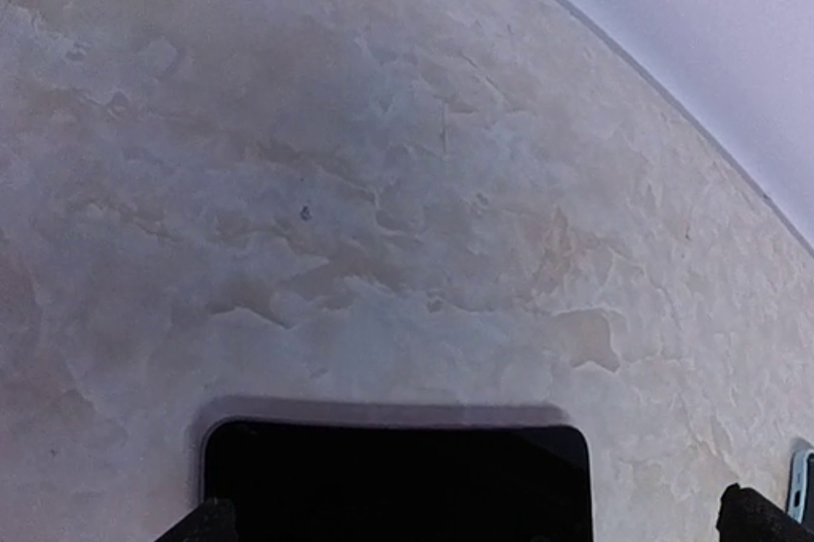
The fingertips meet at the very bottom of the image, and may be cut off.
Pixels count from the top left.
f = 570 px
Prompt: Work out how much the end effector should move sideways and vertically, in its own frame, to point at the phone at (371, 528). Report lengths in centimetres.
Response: The gripper should go 3.3 centimetres to the left and 6.2 centimetres down.

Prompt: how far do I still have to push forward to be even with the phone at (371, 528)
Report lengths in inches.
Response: 1.8 inches from the fingertips.

